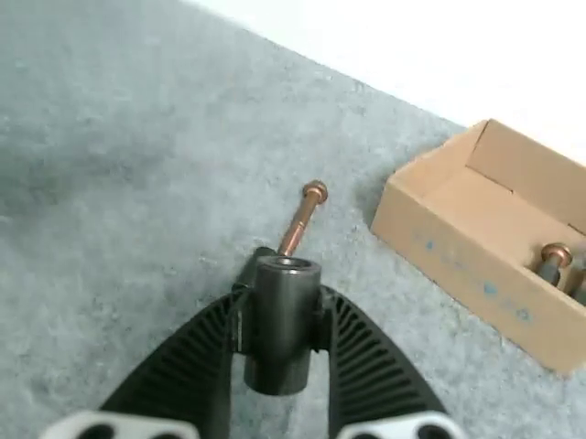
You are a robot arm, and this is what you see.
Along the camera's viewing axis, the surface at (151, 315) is 0.230 m out.
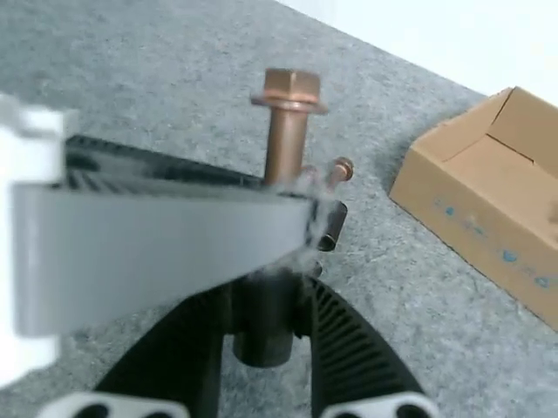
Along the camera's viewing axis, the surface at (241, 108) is 0.350 m out.
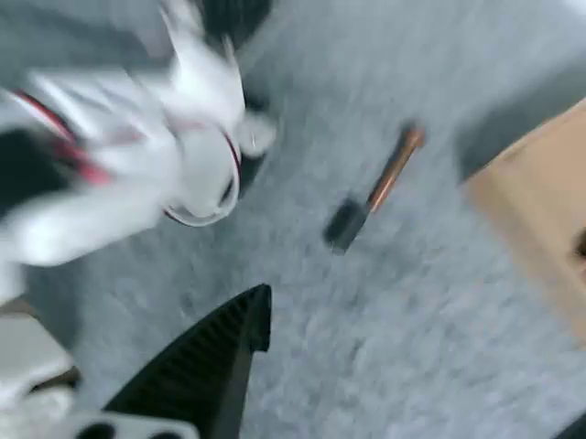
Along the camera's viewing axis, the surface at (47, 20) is 0.339 m out.
